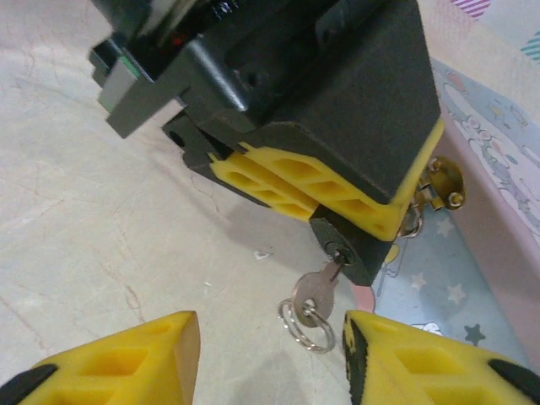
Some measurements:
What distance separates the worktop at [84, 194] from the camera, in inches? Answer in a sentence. The distance between the lens and the worktop at [84, 194] is 7 in.
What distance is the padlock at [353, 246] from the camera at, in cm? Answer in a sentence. Along the camera's viewing axis, the padlock at [353, 246] is 10 cm out.
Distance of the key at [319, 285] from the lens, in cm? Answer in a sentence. The z-distance from the camera to the key at [319, 285] is 11 cm.
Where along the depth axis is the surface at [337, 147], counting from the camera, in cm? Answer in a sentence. The camera sees the surface at [337, 147] at a depth of 6 cm.
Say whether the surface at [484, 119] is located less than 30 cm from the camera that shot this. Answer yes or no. yes
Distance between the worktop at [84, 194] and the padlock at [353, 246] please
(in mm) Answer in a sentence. The worktop at [84, 194] and the padlock at [353, 246] sit about 158 mm from each other.
